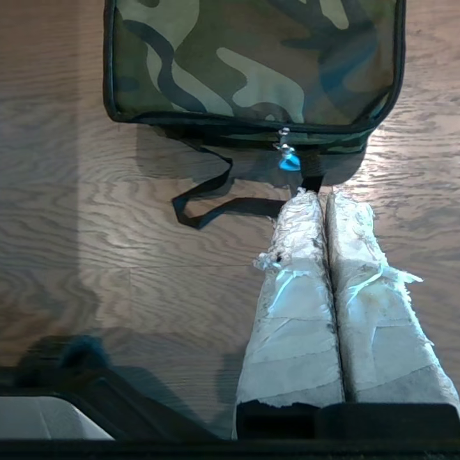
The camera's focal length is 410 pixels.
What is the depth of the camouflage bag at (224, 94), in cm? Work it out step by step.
Actual size ≈ 30.6 cm
Opposite edges: (104, 94), (398, 94)
Size in the image = 398 − 104 = 294 px
Distance = focal length × actual size ÷ size in the image = 410 × 30.6 ÷ 294 = 42.7 cm
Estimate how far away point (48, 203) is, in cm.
61.7
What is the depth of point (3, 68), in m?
0.625
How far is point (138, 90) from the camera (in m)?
0.429
